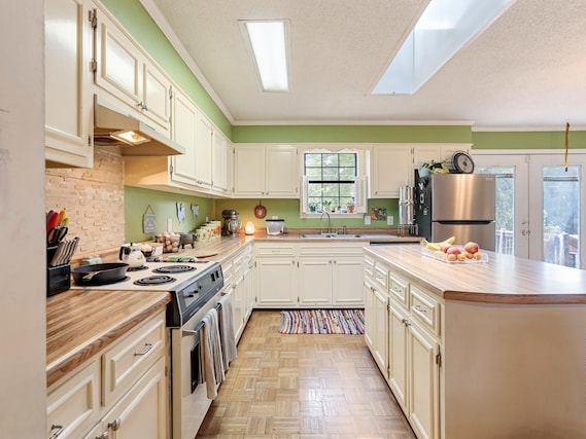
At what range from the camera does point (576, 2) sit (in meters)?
1.85

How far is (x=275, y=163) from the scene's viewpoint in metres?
4.14

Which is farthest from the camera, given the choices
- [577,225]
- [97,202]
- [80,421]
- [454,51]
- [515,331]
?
[577,225]

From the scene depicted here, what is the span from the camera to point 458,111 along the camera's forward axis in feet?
12.5

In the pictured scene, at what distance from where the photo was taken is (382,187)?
413cm

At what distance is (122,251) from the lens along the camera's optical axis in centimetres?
178

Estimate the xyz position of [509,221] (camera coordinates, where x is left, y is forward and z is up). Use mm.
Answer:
(-3214, 4496, -31)

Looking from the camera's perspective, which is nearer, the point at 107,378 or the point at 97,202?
the point at 107,378

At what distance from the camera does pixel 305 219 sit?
4397 millimetres

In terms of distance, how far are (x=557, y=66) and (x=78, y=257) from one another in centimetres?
390

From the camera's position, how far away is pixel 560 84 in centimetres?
301

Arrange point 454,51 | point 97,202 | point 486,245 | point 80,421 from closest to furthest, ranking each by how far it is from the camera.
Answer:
point 80,421 < point 97,202 < point 454,51 < point 486,245

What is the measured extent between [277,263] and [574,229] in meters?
4.41

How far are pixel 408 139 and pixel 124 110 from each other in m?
3.71

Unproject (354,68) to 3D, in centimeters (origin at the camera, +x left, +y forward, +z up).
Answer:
(-55, 271, 134)

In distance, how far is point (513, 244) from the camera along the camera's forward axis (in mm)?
4472

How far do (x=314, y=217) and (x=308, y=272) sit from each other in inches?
38.1

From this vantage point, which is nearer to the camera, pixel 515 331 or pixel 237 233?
pixel 515 331

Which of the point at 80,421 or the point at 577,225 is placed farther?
the point at 577,225

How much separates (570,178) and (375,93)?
3.52 meters

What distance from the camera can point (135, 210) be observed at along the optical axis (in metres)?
2.22

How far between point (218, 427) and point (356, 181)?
329 centimetres

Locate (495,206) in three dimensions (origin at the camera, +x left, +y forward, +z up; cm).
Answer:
(-272, 405, 18)
